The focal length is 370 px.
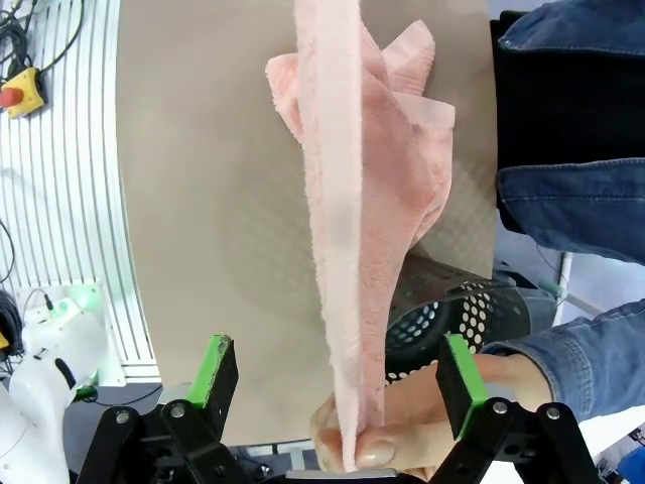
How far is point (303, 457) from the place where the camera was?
66.82 inches

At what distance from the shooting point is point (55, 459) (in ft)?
1.229

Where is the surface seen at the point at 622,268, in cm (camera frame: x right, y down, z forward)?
(187.5, 12.5, 173.0)

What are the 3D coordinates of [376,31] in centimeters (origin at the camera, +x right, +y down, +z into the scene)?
(8.0, -32.8, 47.8)

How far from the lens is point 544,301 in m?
1.243

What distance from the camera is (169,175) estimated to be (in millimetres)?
482

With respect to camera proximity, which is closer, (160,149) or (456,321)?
(160,149)

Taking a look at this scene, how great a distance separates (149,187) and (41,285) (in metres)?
0.412

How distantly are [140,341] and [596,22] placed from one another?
37.47 inches

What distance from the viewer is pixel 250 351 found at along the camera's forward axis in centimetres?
57.0

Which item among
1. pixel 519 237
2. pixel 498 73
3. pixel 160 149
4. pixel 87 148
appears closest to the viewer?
pixel 160 149

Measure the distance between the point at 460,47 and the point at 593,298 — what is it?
5.879 ft

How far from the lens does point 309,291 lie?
1.844 ft

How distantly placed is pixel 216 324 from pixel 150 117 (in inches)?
12.95

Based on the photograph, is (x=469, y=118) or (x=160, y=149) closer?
(x=160, y=149)

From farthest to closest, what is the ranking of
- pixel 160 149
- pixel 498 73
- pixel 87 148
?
1. pixel 87 148
2. pixel 498 73
3. pixel 160 149

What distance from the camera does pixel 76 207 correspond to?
0.591 meters

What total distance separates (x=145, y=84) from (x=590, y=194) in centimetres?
61.8

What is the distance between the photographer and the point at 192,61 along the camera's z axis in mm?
447

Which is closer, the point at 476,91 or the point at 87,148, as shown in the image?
the point at 476,91

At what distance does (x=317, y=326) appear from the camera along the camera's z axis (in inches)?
22.82

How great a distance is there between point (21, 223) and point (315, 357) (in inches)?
26.19

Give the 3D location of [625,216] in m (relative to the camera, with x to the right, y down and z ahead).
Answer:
(0.358, -0.039, 0.324)
